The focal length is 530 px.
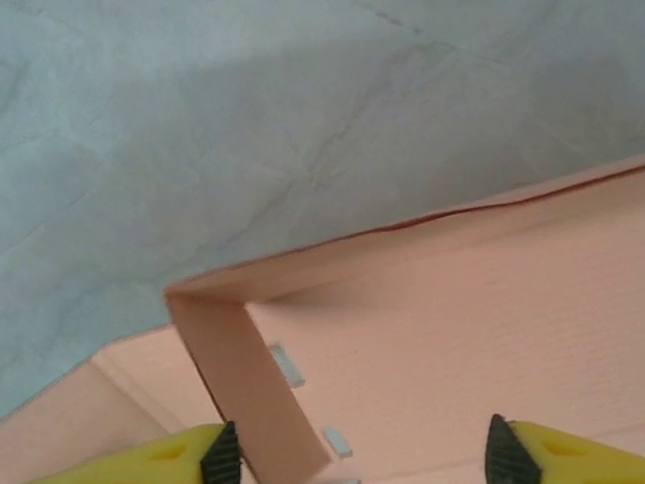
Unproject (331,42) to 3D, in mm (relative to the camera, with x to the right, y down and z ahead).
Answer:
(4, -77, 203)

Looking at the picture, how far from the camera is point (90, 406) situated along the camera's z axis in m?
0.150

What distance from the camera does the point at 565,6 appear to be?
0.167 m

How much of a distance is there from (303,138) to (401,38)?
2.17 inches

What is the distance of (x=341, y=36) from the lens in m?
0.201

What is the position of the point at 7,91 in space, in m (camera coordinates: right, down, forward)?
(-0.162, -0.077, 0.282)

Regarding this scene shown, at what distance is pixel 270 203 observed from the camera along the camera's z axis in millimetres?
232

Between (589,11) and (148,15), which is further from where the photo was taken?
(148,15)

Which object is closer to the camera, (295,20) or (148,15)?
(295,20)

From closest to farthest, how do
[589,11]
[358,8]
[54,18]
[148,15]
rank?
1. [589,11]
2. [358,8]
3. [148,15]
4. [54,18]

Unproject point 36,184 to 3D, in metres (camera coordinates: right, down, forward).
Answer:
(-0.152, -0.031, 0.290)

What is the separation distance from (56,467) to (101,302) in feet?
0.512

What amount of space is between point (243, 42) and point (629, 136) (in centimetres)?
15.0

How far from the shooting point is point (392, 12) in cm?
19.1

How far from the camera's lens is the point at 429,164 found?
199 millimetres

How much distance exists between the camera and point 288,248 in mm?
234

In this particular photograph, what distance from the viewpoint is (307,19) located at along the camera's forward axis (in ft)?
0.672

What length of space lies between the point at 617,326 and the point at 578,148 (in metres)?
0.061

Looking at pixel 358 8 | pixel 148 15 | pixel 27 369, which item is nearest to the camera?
pixel 358 8

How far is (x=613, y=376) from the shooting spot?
0.174m

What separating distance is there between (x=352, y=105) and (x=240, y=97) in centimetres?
5.0

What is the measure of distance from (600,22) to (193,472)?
17.4cm

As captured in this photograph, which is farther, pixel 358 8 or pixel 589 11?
pixel 358 8
